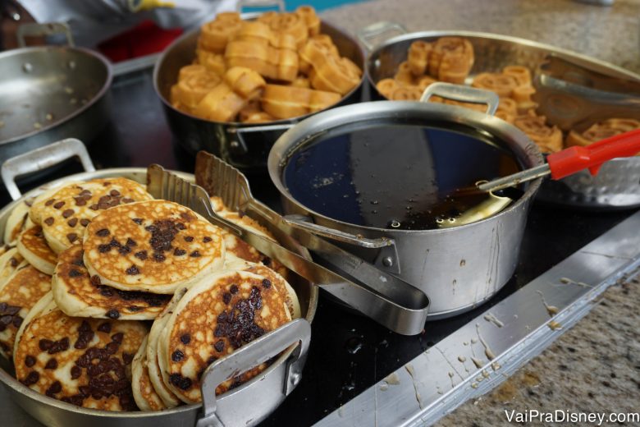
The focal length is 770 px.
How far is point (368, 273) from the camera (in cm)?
55.4
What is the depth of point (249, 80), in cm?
81.1
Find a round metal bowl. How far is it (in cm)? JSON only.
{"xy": [235, 134], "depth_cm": 76.0}
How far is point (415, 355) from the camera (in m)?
0.616
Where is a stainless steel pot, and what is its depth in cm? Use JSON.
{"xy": [425, 250], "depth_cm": 56.7}
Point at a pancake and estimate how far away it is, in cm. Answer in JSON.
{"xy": [152, 246], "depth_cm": 57.6}
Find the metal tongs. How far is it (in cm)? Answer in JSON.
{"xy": [341, 285], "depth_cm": 53.9}
